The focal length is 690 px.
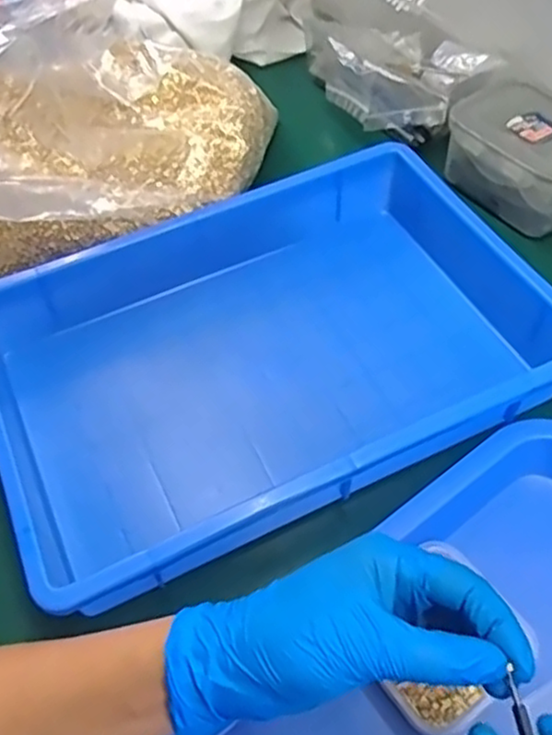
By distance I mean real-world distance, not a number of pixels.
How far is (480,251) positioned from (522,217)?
0.09m

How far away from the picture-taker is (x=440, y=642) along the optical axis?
27.0 centimetres

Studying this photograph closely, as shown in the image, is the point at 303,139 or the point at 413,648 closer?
the point at 413,648

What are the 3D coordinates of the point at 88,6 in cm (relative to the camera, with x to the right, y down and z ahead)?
(-14.2, -27.4, 51.9)

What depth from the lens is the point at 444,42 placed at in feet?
2.14

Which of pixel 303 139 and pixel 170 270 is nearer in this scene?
pixel 170 270

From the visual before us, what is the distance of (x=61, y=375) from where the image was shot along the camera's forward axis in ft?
1.67

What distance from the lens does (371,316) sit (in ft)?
1.75

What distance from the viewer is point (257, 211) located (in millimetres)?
542

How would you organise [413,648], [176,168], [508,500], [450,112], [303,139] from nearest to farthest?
[413,648] < [508,500] < [176,168] < [450,112] < [303,139]

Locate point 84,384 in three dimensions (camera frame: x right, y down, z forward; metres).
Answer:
(-0.140, 0.012, 0.500)

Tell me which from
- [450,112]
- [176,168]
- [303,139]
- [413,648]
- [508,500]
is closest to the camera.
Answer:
[413,648]

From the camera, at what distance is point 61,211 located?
50.0 cm

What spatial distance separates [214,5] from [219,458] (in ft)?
1.63

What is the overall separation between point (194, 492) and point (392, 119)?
14.62 inches

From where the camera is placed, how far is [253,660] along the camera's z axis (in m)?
0.28

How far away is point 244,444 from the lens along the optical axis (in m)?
0.47

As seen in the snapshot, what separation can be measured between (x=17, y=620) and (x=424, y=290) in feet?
1.20

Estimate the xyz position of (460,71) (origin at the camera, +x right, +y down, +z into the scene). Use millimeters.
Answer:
(160, -259, 611)

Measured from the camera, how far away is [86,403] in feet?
1.60

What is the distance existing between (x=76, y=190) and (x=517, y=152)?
341mm

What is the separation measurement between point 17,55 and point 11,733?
1.616 feet

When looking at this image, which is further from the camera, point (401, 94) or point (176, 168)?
point (401, 94)
